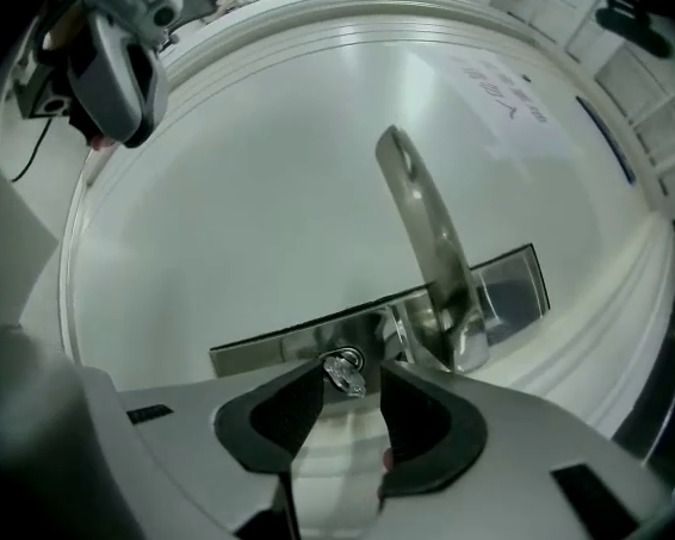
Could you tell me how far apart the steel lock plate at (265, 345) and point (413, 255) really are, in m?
About 0.149m.
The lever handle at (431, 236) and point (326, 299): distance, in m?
About 0.098m.
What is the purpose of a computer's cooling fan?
It moves air to carry heat away from the computer's components.
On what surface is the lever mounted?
It is mounted on a metal plate on a smooth white door.
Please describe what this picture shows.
A gripper with two dark-tipped jaws is positioned near a key-like metal piece in the lock of a white door, beside a shiny lever handle.
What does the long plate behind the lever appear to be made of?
Shiny metal
